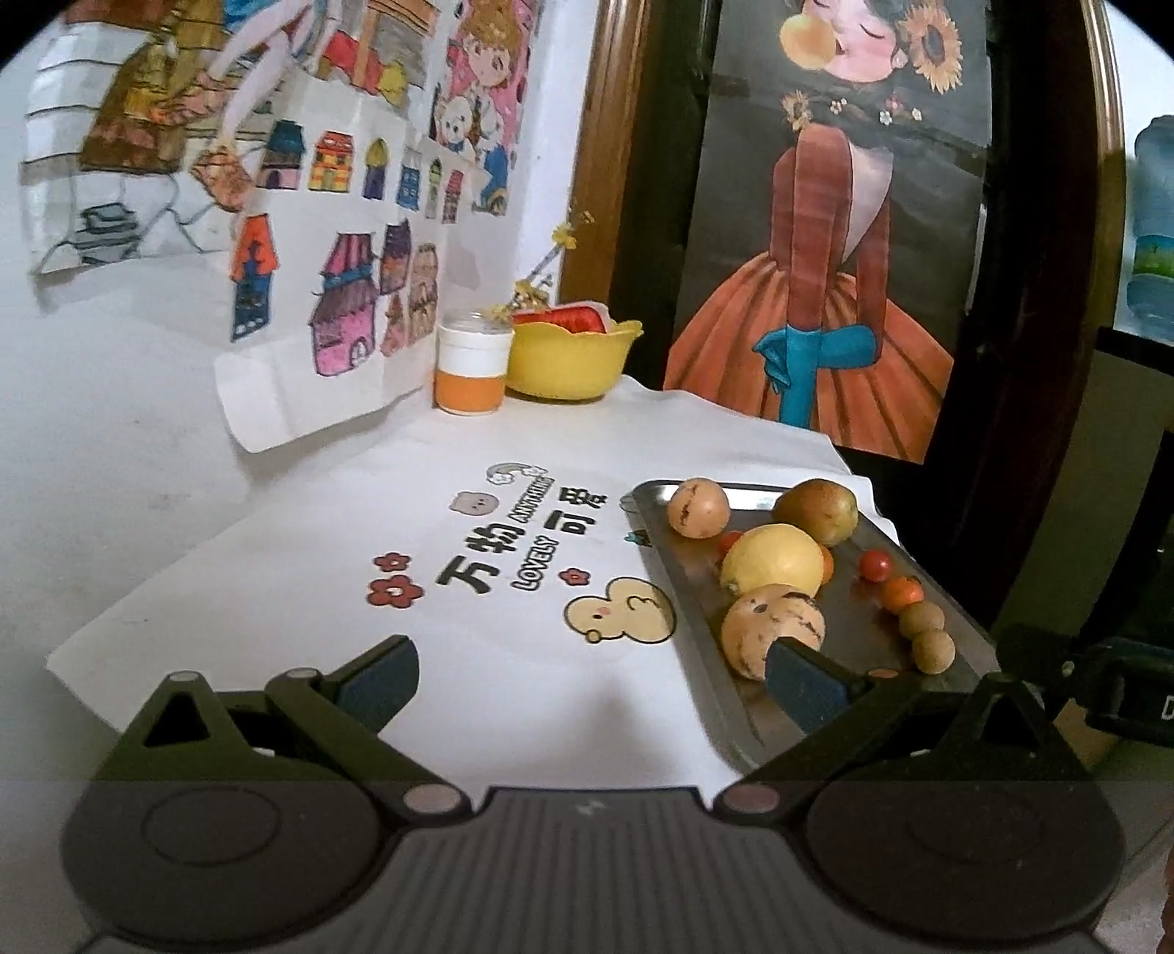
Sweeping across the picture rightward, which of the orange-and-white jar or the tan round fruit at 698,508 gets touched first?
The orange-and-white jar

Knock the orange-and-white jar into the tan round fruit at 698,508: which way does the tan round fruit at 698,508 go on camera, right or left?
Right

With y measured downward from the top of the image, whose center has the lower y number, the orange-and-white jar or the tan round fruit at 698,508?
The orange-and-white jar

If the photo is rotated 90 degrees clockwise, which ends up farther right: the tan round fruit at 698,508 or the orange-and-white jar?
The orange-and-white jar

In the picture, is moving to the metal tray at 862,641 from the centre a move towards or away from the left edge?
Away from

